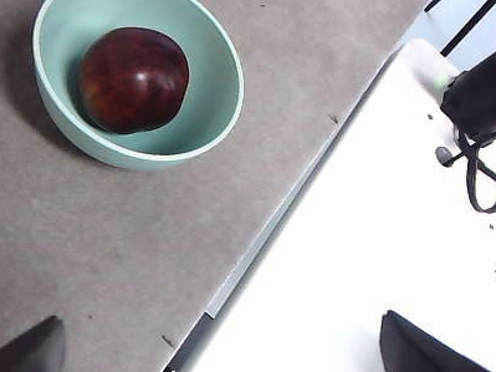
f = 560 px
If the teal bowl located at (97, 3) were set centered on the dark maroon plum, would some of the dark maroon plum still show around it when seen from above?
1) no
2) yes
1
Suppose the teal bowl located at (97, 3) and the dark maroon plum traded containers that were each made to measure. Which would end up with spare room, the dark maroon plum or the teal bowl located at (97, 3)?
1) the teal bowl
2) the dark maroon plum
2
Suppose the lens faces south horizontally: is the dark maroon plum more to the west or east of the image centre?
1) west
2) east
2
If the robot grabbed at the view's centre and missed the teal bowl located at (97, 3), on which side of the teal bowl located at (97, 3) did that attempt land, left or right?
1) right
2) left
1
